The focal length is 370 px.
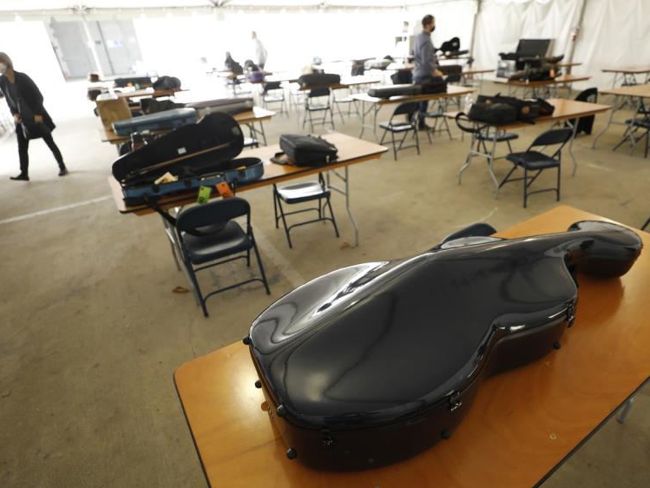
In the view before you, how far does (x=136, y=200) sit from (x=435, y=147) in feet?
16.3

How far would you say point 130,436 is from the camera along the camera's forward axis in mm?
1947

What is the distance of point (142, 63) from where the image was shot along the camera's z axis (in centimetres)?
1378

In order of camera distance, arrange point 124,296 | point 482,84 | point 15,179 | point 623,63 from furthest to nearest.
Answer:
point 482,84 → point 623,63 → point 15,179 → point 124,296

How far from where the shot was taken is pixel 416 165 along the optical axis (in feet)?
17.6

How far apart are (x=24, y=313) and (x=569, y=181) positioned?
18.3ft

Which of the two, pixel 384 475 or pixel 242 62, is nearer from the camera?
pixel 384 475

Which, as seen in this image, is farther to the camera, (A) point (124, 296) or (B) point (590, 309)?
(A) point (124, 296)

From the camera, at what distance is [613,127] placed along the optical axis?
250 inches

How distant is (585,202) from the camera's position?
3818 millimetres

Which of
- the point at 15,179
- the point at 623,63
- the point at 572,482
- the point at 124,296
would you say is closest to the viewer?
the point at 572,482

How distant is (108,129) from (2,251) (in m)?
1.71

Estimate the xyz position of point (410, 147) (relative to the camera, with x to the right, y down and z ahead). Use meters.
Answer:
(1.41, -1.58, 6.00)

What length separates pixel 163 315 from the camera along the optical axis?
2.79 meters

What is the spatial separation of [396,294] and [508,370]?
411 mm

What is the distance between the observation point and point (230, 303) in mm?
2849

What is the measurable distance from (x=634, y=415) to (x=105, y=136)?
5.16m

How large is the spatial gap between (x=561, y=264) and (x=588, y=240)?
0.76 feet

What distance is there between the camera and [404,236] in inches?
137

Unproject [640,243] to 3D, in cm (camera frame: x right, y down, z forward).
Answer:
(109, 0, 118)

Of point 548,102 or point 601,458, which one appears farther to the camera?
point 548,102

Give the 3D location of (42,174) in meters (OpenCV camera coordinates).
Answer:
(-4.31, -1.06, 6.20)

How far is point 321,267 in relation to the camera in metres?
3.15
